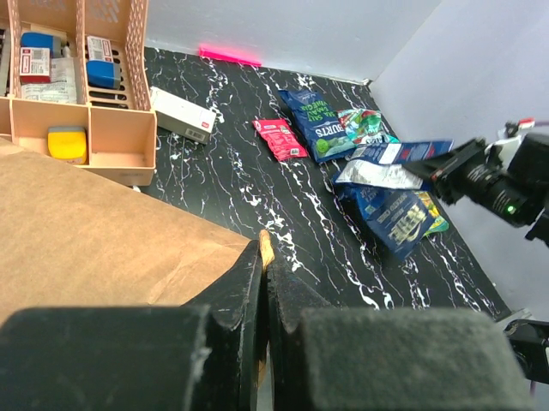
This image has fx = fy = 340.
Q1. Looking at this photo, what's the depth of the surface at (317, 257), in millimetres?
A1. 570 mm

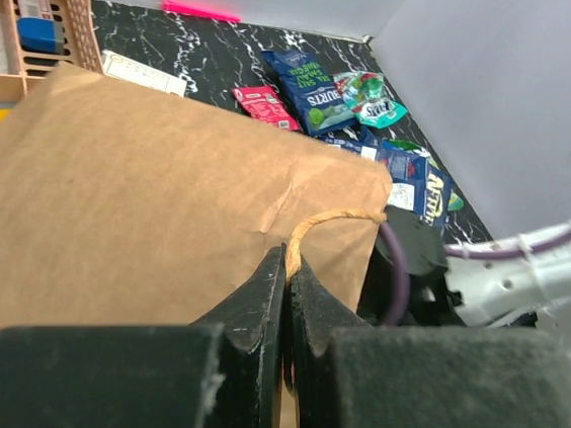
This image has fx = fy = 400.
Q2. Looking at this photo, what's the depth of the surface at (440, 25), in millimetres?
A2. 891 mm

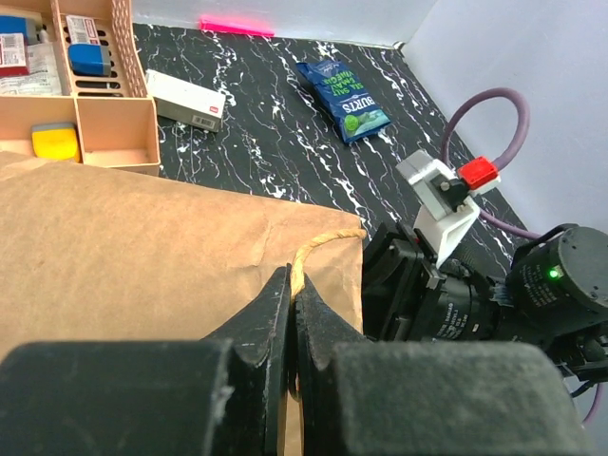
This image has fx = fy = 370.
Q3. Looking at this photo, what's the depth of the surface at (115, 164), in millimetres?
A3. 475 mm

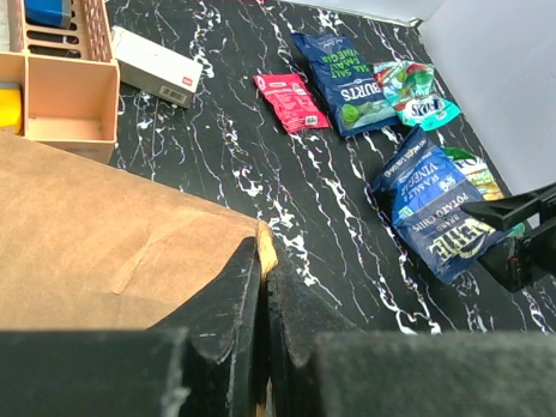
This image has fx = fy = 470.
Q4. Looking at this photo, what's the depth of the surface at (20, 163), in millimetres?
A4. 275 mm

